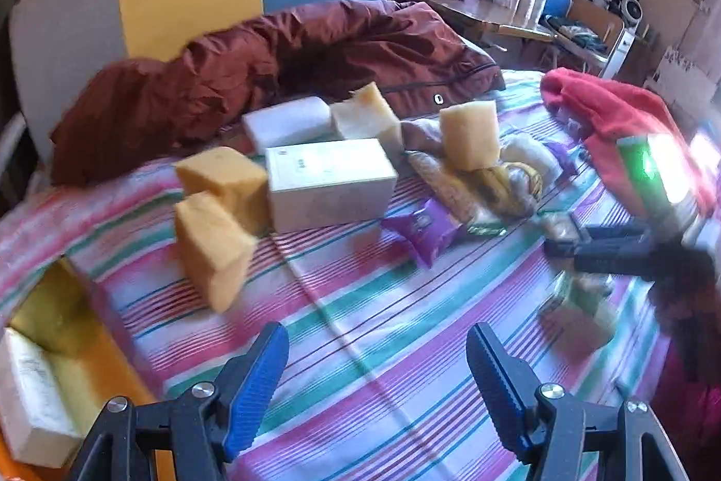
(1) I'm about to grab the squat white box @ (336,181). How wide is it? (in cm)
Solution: roughly 6.8 centimeters
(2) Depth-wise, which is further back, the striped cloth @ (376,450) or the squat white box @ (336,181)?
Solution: the squat white box
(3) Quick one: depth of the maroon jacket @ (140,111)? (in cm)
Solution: roughly 21.8 centimeters
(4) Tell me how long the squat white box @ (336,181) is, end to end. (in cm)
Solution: roughly 9.6 centimeters
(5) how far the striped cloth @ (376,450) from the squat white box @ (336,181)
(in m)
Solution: roughly 0.185 meters
